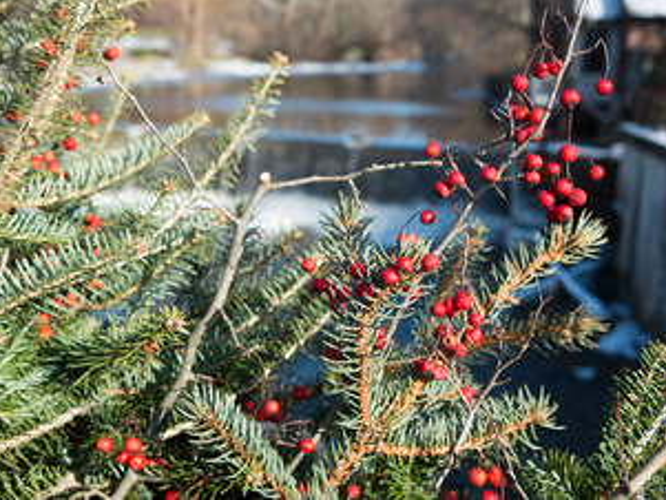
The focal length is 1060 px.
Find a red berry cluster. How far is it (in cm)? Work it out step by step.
Pixel: (129, 454)
Opposite edges: (96, 441), (164, 465)
Apparent size = sqrt((164 - 96)^2 + (465 - 441)^2) = 72 px
True size: about 3.6 cm
Distance from the camera = focal length * true size / apparent size = 1060 * 3.6 / 72 = 53.0 cm
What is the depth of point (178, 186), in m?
0.681
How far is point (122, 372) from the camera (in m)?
0.575
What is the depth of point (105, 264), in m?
0.567
